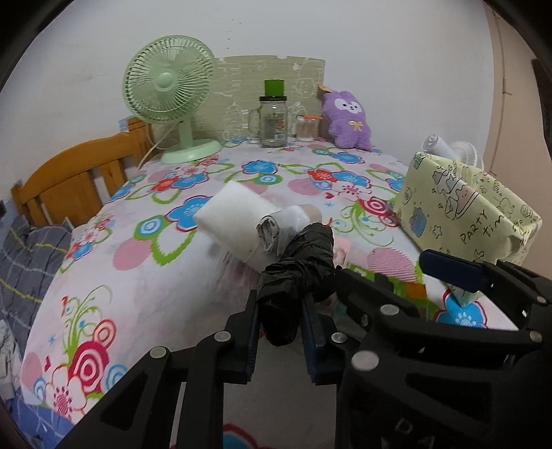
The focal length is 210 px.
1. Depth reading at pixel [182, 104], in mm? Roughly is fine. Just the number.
354
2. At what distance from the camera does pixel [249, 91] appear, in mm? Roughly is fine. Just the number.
531
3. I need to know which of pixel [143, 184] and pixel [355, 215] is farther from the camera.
pixel [143, 184]
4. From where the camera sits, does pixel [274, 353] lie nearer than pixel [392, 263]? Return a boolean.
true
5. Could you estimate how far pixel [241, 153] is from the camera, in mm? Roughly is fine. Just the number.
483
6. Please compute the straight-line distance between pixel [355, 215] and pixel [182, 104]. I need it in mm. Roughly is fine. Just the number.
413
